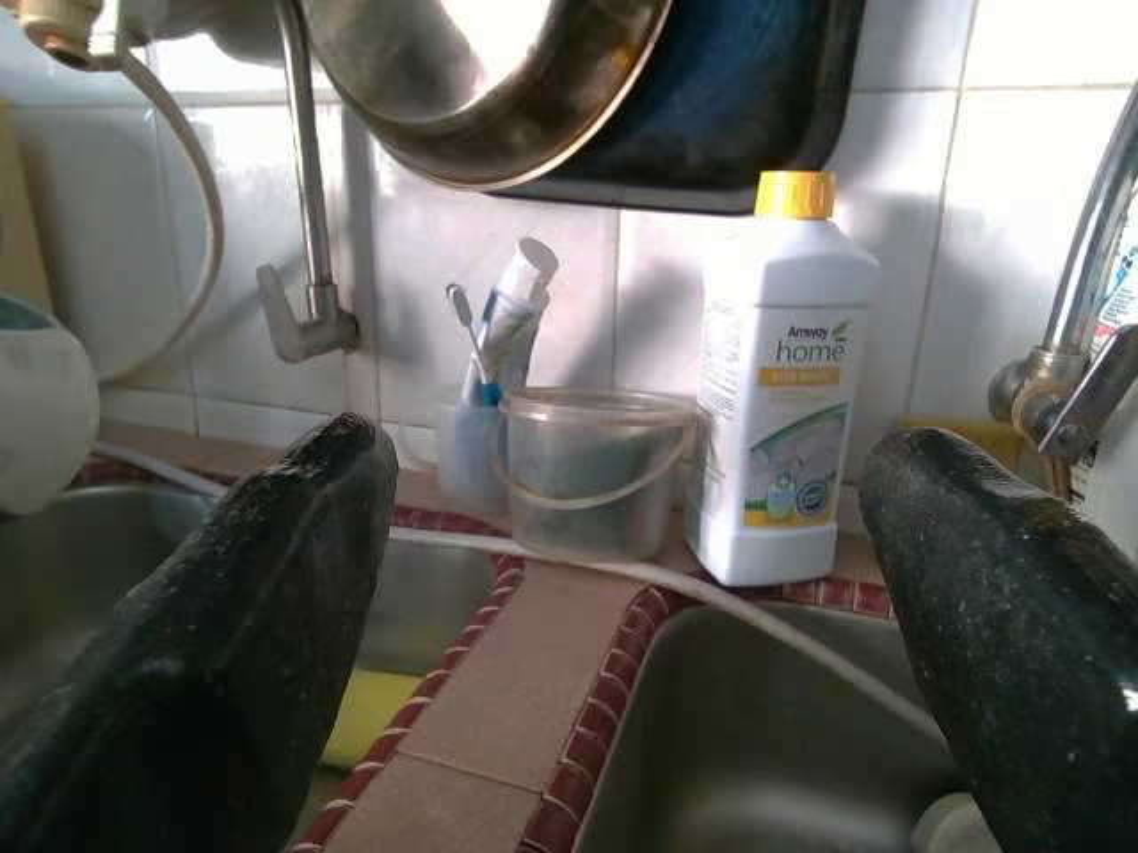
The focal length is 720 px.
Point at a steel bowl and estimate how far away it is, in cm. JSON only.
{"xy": [480, 93], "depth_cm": 38.6}
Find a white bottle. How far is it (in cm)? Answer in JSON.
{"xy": [788, 283], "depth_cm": 35.2}
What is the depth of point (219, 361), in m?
0.60
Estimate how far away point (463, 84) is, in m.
0.39
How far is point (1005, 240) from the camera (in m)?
0.40
